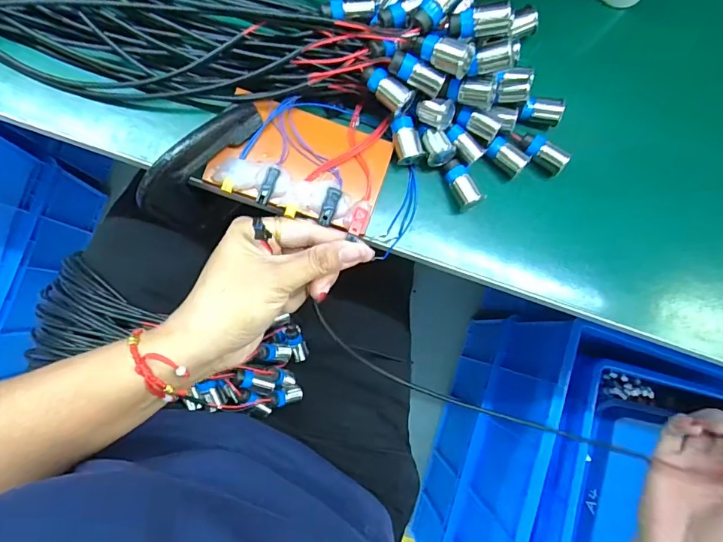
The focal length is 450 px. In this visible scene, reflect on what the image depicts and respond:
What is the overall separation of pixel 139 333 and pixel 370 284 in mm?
282

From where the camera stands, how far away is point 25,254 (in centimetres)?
79.5

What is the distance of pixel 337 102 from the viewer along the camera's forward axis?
12.86 inches

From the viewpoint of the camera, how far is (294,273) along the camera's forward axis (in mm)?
295

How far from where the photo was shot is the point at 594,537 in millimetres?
647

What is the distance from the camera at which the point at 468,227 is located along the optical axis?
33.4 centimetres

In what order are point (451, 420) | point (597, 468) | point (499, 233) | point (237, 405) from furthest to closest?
point (451, 420)
point (597, 468)
point (237, 405)
point (499, 233)

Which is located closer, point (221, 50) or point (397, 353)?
point (221, 50)

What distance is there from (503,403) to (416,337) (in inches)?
13.36

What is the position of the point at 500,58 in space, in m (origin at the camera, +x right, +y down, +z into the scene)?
(0.086, -0.133, 0.283)

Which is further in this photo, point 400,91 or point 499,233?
point 499,233

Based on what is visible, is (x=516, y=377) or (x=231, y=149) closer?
(x=231, y=149)

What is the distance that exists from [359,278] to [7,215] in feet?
2.10

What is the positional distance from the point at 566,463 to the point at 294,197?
0.61 metres

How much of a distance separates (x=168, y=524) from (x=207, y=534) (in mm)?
17

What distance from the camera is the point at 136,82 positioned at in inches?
11.96

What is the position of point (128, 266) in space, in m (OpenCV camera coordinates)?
(-0.219, -0.005, 0.425)

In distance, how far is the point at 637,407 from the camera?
66.5 centimetres

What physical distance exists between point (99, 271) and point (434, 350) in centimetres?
79.5

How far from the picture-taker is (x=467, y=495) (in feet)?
2.63

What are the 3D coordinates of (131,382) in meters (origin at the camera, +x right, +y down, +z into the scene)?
(-0.141, 0.069, 0.279)

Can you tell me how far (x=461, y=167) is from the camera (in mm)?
324

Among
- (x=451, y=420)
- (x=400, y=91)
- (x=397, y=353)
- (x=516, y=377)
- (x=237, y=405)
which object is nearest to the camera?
(x=400, y=91)
